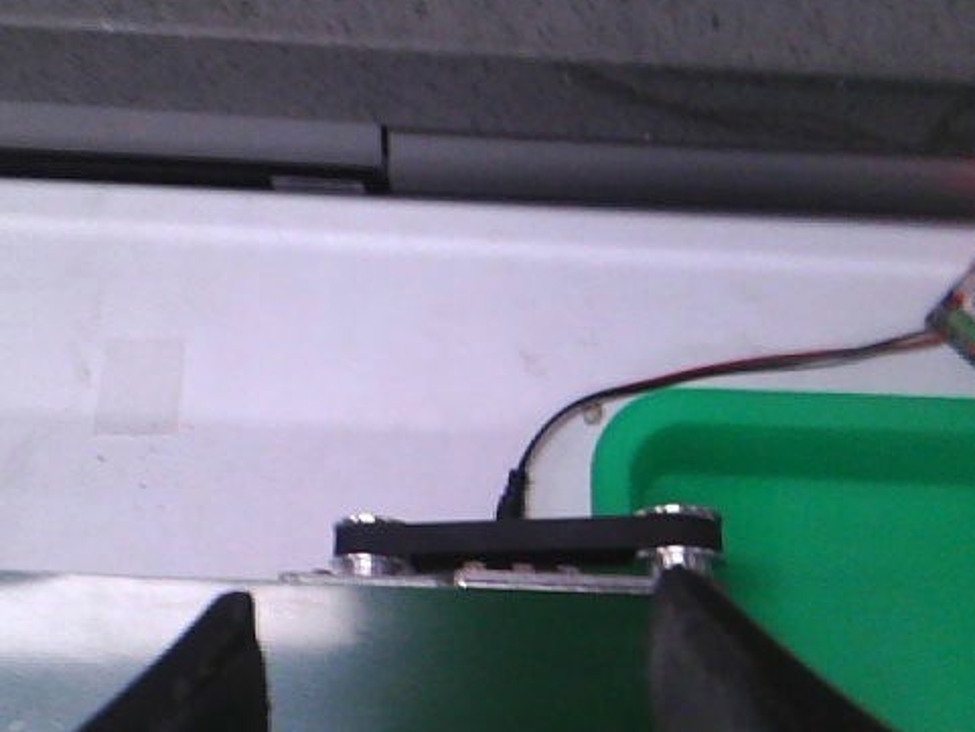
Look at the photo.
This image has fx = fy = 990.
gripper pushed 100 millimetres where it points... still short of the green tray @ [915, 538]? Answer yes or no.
Yes.
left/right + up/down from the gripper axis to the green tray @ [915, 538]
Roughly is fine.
You'd move 0.17 metres to the right and 0.11 metres down.
